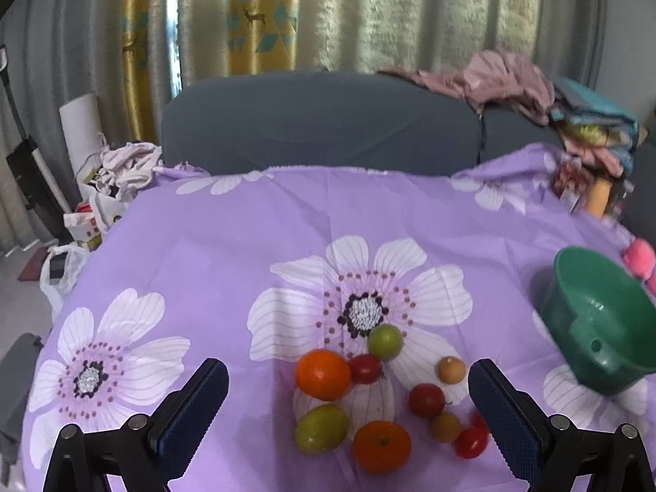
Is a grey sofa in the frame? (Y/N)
Y.
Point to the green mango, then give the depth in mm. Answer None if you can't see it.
[321, 426], 185 mm
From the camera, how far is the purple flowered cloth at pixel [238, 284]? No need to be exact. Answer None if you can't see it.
306 mm.
